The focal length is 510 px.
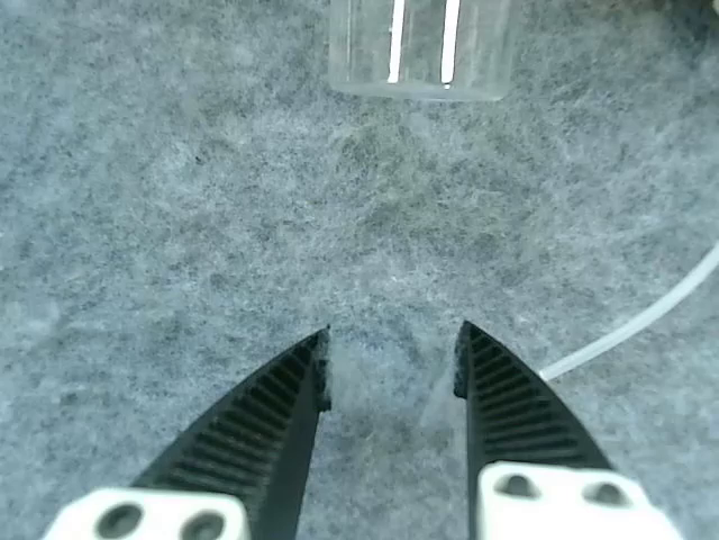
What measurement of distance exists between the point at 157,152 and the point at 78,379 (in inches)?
2.65

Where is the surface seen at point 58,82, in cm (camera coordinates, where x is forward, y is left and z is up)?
(14.8, 8.7, 5.4)

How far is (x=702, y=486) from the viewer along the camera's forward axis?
0.125 m

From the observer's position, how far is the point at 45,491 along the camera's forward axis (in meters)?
0.142

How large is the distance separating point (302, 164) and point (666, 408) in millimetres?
112

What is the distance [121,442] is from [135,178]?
0.241 ft

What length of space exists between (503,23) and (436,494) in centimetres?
12.5

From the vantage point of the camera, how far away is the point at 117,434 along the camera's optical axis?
0.141 metres

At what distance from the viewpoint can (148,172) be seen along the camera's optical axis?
0.144 meters

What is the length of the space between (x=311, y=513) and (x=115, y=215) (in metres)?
0.098

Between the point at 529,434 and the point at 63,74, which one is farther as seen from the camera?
the point at 63,74

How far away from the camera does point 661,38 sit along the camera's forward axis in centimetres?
13.1

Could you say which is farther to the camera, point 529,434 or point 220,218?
point 220,218

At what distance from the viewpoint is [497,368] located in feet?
0.365

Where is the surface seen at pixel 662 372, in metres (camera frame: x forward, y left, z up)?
(0.127, -0.076, -0.026)

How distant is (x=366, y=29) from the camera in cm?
13.9

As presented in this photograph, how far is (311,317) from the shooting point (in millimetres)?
137

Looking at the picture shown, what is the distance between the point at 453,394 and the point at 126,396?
0.293 ft

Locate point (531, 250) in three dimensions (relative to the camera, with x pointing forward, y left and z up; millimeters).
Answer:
(132, -45, 5)

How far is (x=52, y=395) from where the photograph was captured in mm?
143

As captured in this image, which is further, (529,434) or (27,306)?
(27,306)
